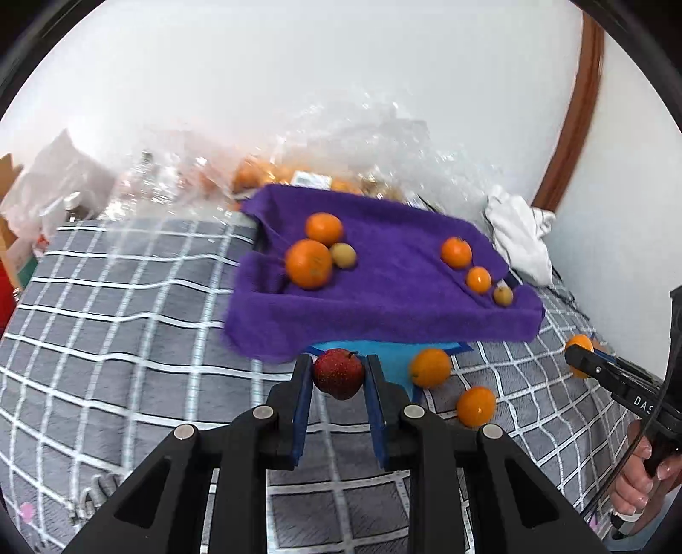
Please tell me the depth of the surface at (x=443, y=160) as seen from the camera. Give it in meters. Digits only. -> 0.414
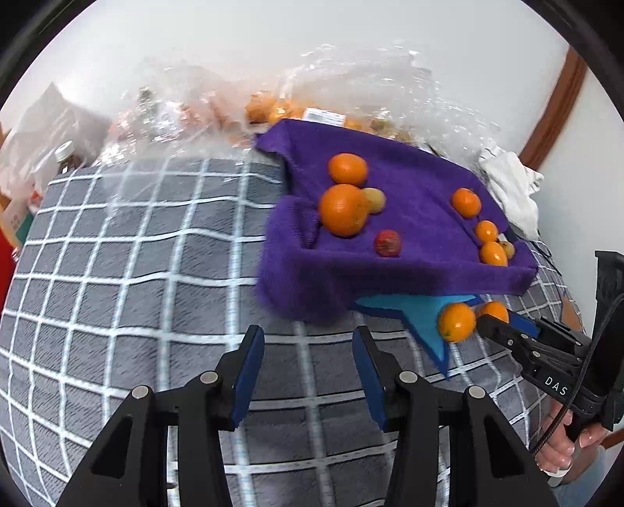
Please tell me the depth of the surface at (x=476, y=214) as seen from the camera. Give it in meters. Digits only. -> 0.260
